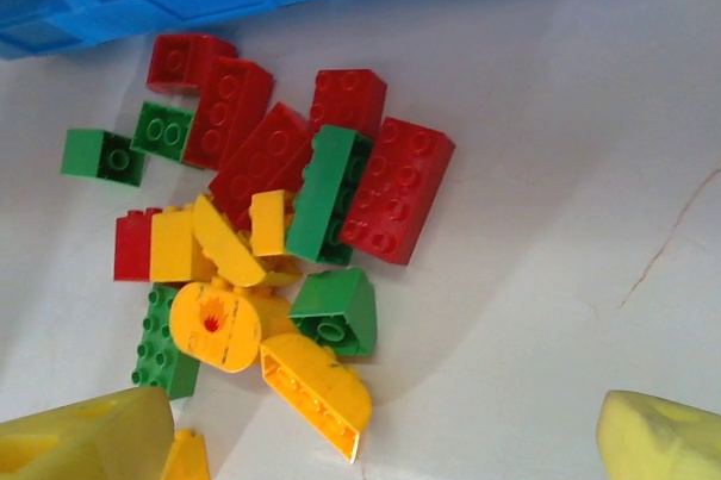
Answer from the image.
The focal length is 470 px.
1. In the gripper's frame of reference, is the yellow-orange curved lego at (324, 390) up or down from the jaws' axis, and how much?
Down 7.8cm.
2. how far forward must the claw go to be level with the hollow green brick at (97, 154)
21.6cm.
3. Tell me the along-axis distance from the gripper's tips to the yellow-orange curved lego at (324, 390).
8.6cm.
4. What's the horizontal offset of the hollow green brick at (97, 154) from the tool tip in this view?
Left 18.1cm.
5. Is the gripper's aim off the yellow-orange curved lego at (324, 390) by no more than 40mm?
No.
